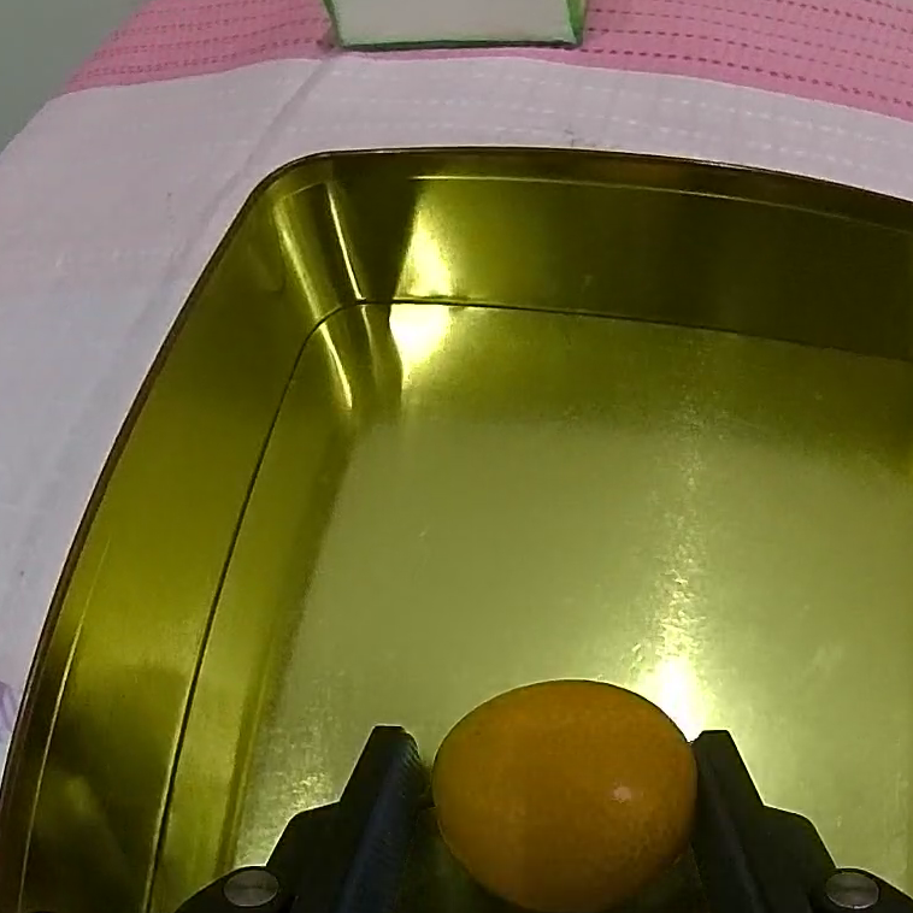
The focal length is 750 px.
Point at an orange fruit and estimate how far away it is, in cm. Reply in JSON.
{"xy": [567, 784], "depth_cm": 9.5}
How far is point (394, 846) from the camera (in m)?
0.094
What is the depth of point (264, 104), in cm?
22.0
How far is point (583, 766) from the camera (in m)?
0.096
